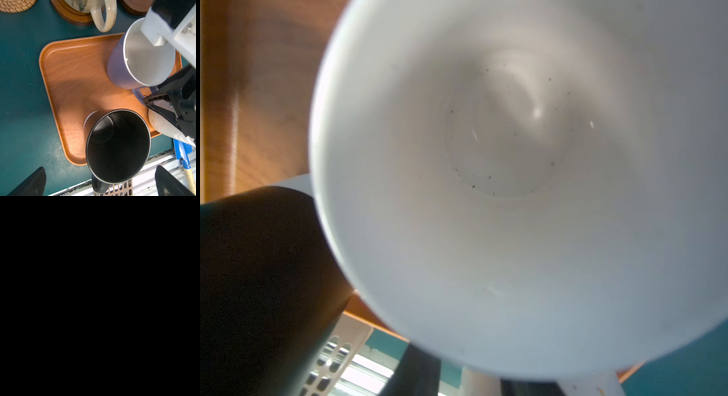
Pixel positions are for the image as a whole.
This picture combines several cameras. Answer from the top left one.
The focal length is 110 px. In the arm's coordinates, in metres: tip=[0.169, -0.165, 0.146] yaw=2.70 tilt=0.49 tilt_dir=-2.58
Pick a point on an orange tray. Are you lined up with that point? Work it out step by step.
Orange tray: at (74, 76)
Going straight down, the gripper lands at: (83, 124)
Gap right in the image ≈ -0.015 m
Gap up in the image ≈ 0.089 m
Image right, in the arm's axes = (cos(yaw), sin(yaw)) = (cos(2.70), sin(2.70)) = (-0.904, 0.427)
Image up, in the arm's axes = (-sin(yaw), cos(yaw)) = (-0.427, -0.904)
Move = gap right × image right + gap up × image up = -0.015 × (-0.904, 0.427) + 0.089 × (-0.427, -0.904) = (-0.024, -0.087) m
Target = tip + move = (0.169, -0.165) + (-0.024, -0.087) = (0.145, -0.252) m
Distance to move = √((-0.024)² + (-0.087)²) = 0.090 m
Lined up (within 0.02 m)? 0.090 ≥ 0.02, so no
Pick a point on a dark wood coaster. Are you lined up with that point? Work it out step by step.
Dark wood coaster: at (72, 17)
Going straight down, the gripper lands at: (83, 124)
Gap right in the image ≈ -0.018 m
Gap up in the image ≈ 0.185 m
Image right, in the arm's axes = (cos(yaw), sin(yaw)) = (cos(2.70), sin(2.70)) = (-0.904, 0.427)
Image up, in the arm's axes = (-sin(yaw), cos(yaw)) = (-0.427, -0.904)
Move = gap right × image right + gap up × image up = -0.018 × (-0.904, 0.427) + 0.185 × (-0.427, -0.904) = (-0.063, -0.175) m
Target = tip + move = (0.169, -0.165) + (-0.063, -0.175) = (0.106, -0.340) m
Distance to move = √((-0.063)² + (-0.175)²) = 0.186 m
Lined up (within 0.02 m)? 0.186 ≥ 0.02, so no
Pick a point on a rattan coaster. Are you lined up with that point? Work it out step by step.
Rattan coaster: at (8, 6)
Going straight down, the gripper lands at: (83, 124)
Gap right in the image ≈ -0.117 m
Gap up in the image ≈ 0.189 m
Image right, in the arm's axes = (cos(yaw), sin(yaw)) = (cos(2.70), sin(2.70)) = (-0.904, 0.427)
Image up, in the arm's axes = (-sin(yaw), cos(yaw)) = (-0.427, -0.904)
Move = gap right × image right + gap up × image up = -0.117 × (-0.904, 0.427) + 0.189 × (-0.427, -0.904) = (0.025, -0.221) m
Target = tip + move = (0.169, -0.165) + (0.025, -0.221) = (0.194, -0.386) m
Distance to move = √(0.025² + (-0.221)²) = 0.222 m
Lined up (within 0.02 m)? 0.222 ≥ 0.02, so no
